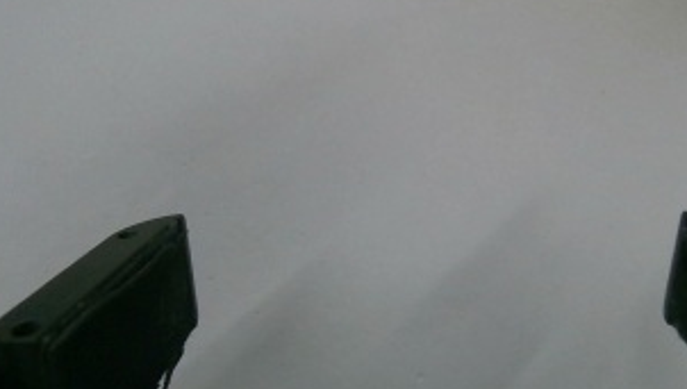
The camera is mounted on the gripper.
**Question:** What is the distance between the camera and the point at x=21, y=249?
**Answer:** approx. 13.8cm

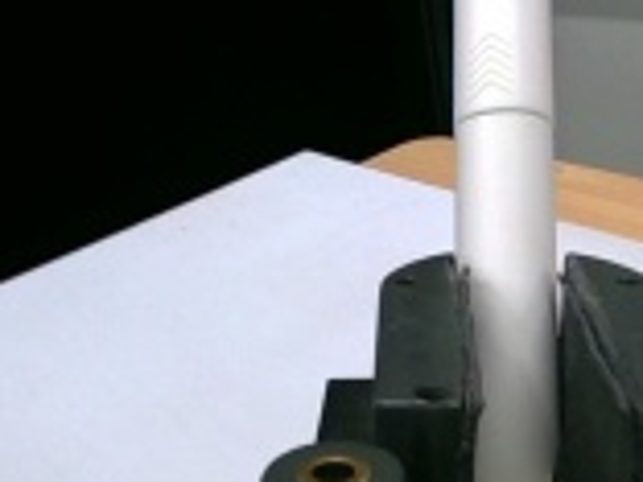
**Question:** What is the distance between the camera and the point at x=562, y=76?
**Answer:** approx. 162.1cm

